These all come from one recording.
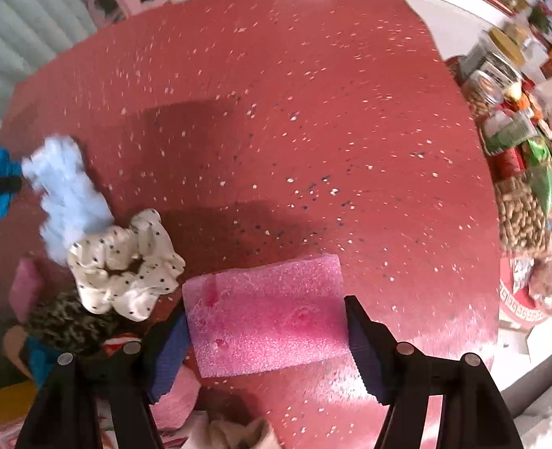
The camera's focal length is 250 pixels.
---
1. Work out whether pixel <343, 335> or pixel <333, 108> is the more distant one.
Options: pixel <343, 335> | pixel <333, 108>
pixel <333, 108>
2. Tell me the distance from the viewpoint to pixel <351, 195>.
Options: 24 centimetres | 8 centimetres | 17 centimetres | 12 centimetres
17 centimetres
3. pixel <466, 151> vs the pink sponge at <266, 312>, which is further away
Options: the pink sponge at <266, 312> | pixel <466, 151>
pixel <466, 151>
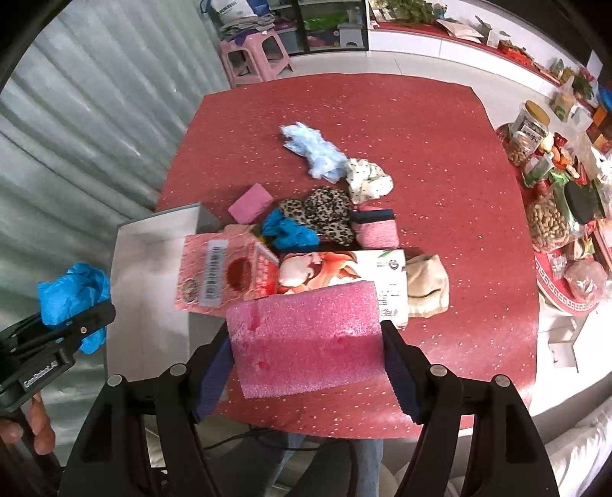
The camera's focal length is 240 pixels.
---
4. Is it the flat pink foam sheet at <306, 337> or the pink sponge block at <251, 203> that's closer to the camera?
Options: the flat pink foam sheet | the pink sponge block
the flat pink foam sheet
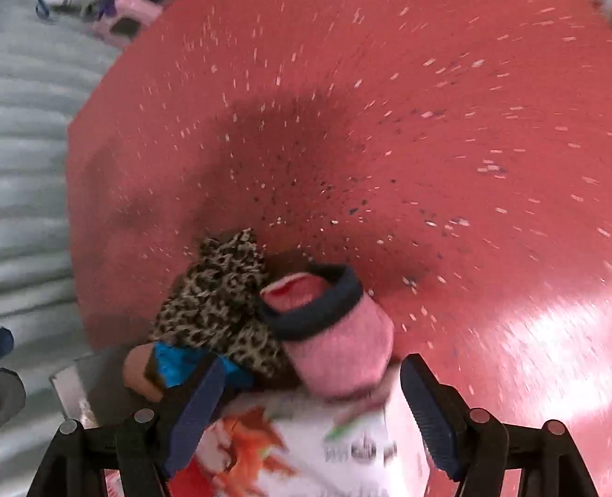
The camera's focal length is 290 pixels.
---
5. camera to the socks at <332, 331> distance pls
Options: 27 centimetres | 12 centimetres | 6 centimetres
12 centimetres
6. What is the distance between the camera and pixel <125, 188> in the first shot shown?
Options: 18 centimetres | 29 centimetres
18 centimetres
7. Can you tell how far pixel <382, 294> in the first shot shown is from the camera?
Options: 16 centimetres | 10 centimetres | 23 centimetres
16 centimetres
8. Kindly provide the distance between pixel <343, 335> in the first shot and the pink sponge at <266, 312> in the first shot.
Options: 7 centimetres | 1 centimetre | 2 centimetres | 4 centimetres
4 centimetres
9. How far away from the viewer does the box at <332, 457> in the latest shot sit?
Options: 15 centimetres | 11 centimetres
11 centimetres
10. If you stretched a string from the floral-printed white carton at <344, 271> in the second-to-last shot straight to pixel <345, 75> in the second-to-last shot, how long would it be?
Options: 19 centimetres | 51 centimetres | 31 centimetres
51 centimetres
